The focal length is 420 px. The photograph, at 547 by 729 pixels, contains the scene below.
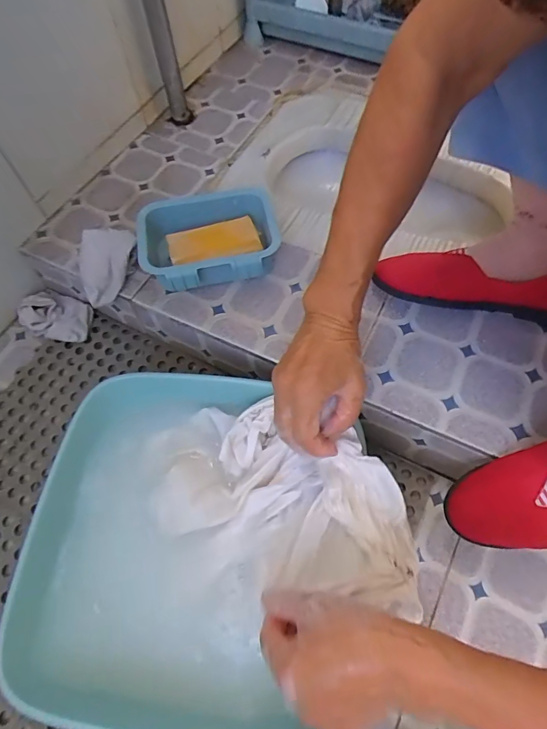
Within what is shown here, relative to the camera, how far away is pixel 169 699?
348 millimetres

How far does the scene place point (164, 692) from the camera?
35.1 cm

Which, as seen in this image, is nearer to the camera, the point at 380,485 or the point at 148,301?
the point at 380,485

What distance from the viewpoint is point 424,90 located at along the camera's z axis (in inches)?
11.94

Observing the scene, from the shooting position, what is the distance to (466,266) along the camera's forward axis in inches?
19.05

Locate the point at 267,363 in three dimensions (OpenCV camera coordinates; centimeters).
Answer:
(-0.7, -0.1, 51.4)

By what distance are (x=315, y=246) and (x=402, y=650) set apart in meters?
0.475

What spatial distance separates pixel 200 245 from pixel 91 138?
0.294 m

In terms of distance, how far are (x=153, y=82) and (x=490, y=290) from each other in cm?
60.2

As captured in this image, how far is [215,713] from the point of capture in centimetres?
34.5

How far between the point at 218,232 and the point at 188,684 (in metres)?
0.492

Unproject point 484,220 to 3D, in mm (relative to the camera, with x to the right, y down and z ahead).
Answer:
(359, -246, 716)

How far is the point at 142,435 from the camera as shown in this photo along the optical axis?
1.552 feet

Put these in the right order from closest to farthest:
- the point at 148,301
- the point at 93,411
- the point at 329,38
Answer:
the point at 93,411
the point at 148,301
the point at 329,38

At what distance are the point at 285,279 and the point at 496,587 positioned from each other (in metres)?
0.444

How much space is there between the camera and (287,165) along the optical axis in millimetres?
737

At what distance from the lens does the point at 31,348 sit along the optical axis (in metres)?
0.611

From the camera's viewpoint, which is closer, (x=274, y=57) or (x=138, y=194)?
(x=138, y=194)

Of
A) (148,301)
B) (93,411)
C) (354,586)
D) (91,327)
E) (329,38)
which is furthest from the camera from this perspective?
(329,38)

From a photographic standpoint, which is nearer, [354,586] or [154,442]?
[354,586]

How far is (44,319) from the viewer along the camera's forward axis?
2.004ft

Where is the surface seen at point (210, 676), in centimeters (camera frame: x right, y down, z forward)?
(-5.5, 26.9, 36.2)

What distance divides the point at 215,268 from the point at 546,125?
0.351 metres
